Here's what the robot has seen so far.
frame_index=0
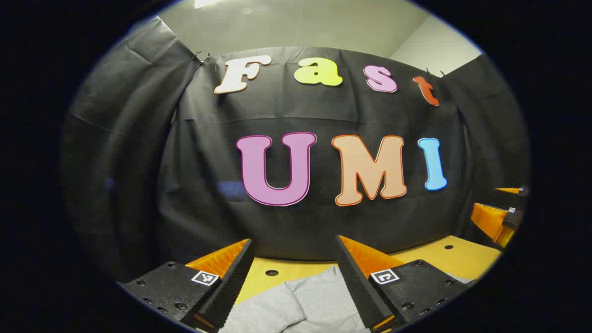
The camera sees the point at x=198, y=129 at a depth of 64.1 cm.
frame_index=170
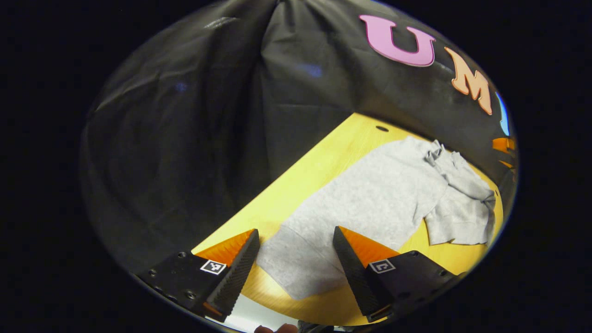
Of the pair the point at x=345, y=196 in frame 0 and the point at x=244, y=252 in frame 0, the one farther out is the point at x=345, y=196 in frame 0.
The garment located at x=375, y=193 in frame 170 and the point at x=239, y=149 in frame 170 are 51.6 cm apart.
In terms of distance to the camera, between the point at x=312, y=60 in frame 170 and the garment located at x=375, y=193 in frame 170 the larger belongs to the point at x=312, y=60 in frame 170.
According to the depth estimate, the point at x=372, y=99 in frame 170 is 51.4 cm from the camera.
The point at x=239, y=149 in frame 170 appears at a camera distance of 56.2 cm.
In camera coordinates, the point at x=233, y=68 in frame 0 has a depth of 73.1 cm.
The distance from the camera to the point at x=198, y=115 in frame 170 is 31.0 cm.
